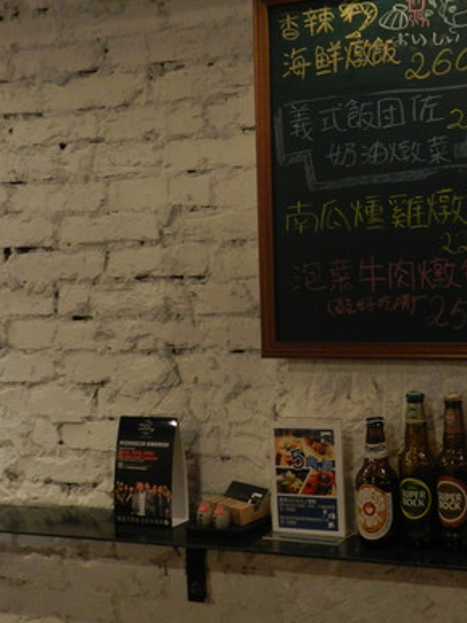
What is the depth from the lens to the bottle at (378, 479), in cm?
150.5
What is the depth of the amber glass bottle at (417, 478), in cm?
148.7
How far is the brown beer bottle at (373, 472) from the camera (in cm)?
150.5
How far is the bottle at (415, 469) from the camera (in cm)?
148.7
